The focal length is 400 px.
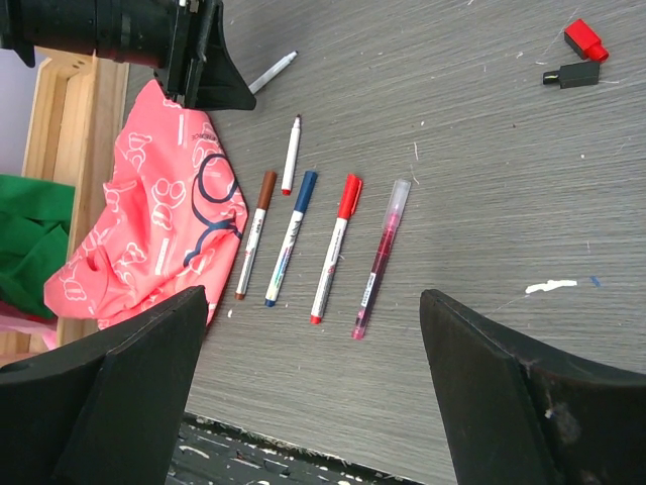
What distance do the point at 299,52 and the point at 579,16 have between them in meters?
0.266

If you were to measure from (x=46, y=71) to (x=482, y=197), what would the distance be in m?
0.837

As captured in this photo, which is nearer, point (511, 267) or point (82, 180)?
point (511, 267)

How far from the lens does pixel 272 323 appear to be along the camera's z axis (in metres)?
0.403

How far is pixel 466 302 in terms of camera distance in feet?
0.984

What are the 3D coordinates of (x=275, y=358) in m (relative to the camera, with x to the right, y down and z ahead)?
(-0.042, 0.110, 0.395)

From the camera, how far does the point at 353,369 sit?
34.4 cm

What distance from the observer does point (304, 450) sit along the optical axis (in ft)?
1.183

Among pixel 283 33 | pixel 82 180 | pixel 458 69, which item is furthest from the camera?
pixel 82 180

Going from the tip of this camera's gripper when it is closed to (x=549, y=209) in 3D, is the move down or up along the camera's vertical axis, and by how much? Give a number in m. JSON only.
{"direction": "up", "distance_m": 0.044}

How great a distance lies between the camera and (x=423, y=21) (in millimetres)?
357

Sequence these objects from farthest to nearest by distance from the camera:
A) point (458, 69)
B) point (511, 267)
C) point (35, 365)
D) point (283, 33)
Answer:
point (283, 33)
point (458, 69)
point (511, 267)
point (35, 365)

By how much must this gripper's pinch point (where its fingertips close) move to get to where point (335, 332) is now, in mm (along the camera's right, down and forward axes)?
(18, 60, 210)

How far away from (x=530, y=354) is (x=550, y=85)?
0.920ft

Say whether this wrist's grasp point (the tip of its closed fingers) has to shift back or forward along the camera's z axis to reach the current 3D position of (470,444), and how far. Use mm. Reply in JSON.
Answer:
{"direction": "back", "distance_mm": 50}

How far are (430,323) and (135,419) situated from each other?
0.303 ft

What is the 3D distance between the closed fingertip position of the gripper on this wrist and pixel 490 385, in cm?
7.5

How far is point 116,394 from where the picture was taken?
0.275 ft

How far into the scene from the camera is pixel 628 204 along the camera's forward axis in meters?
0.253

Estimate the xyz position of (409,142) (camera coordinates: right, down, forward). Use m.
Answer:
(0.080, -0.091, 0.347)

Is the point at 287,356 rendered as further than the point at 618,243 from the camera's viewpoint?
Yes

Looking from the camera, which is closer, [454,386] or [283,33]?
[454,386]

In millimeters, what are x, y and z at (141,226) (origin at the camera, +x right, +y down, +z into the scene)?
(-207, -24, 466)

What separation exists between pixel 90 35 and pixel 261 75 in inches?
7.83

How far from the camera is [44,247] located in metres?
0.610

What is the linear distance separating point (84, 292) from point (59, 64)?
1.633 feet

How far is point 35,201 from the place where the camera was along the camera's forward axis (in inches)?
23.85
